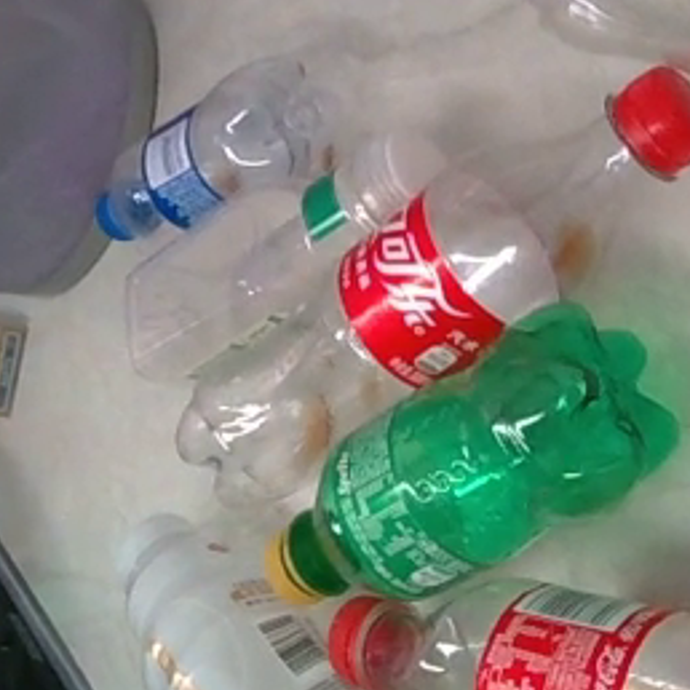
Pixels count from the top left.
What is wider in real life, the red cap near [661, 113] or the green plastic bottle? the green plastic bottle
Seen from the wrist camera, is moving the red cap near [661, 113] toward the green plastic bottle a move to the right or to the left? left
Picture-wise, does getting the red cap near [661, 113] to the green plastic bottle require moving it down or up? down
